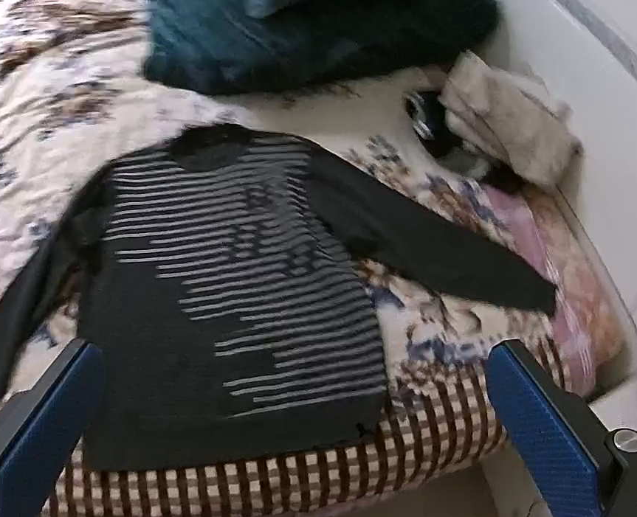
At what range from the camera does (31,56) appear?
3.107ft

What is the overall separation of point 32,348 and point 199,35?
2.357ft

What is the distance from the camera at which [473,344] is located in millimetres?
712

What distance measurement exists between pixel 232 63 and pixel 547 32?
728 mm

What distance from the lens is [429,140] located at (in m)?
0.88

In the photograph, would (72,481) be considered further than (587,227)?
No

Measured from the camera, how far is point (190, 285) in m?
0.71

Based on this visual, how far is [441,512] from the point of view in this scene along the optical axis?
0.99 metres

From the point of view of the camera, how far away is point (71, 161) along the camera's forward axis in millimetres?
801

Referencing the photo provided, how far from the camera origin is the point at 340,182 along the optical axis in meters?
0.83

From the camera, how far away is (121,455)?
21.86 inches

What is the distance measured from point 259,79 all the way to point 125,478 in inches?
30.63

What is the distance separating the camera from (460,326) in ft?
2.38

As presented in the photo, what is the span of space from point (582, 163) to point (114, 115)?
1.03 m

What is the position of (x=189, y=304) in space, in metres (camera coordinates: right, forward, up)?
(-0.204, 0.691, -0.076)

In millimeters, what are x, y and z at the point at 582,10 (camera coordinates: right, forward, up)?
(589, 752, 523)

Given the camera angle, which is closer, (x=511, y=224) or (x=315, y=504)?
(x=315, y=504)

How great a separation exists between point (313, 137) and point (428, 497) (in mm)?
912

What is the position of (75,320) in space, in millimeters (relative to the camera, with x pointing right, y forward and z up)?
(-392, 652, -110)

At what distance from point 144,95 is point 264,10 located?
1.080 ft
